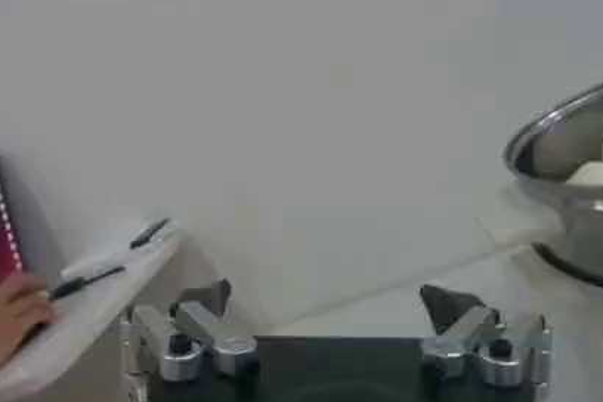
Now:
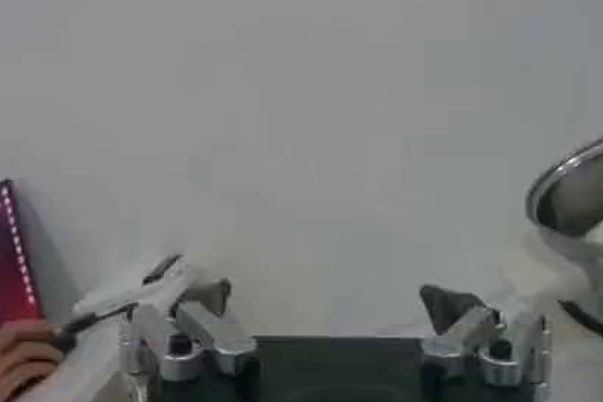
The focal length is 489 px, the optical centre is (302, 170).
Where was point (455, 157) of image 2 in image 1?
[440, 119]
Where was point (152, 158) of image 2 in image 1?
[137, 123]
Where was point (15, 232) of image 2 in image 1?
[0, 199]
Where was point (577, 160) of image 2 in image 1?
[558, 113]
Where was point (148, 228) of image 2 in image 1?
[135, 194]
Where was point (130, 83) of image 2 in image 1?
[113, 47]
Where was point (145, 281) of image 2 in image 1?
[133, 245]
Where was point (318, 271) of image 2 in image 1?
[305, 234]
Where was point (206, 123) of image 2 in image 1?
[190, 87]
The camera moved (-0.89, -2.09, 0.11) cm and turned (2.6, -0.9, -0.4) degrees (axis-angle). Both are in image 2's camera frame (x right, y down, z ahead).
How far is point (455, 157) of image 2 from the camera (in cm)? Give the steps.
Match in image 1: (440, 119)
Lens distortion: small
Corrected for the turn = (440, 119) rotated by (-2.6, 0.9, 0.4) degrees = (448, 142)
Parallax in y = 142 - 157 = -15 px
Pixels from centre = 142 - 170 = -28 px
Depth = (focal length * move down - pixels from centre * move ahead) / parallax = (489 * (-2.09) - (-28) * 0.11) / (-15) = (-1022.01 - (-3.08)) / (-15) = -1018.93 / (-15) = 67.9 cm
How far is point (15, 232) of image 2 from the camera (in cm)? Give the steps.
Match in image 1: (0, 199)
Lens distortion: small
Corrected for the turn = (0, 199) rotated by (-2.6, 0.9, 0.4) degrees = (9, 219)
Parallax in y = 219 - 232 = -13 px
Pixels from centre = 219 - 170 = 49 px
Depth = (focal length * move down - pixels from centre * move ahead) / parallax = (489 * (-2.09) - 49 * 0.11) / (-13) = (-1022.01 - 5.39) / (-13) = -1027.4 / (-13) = 79.0 cm
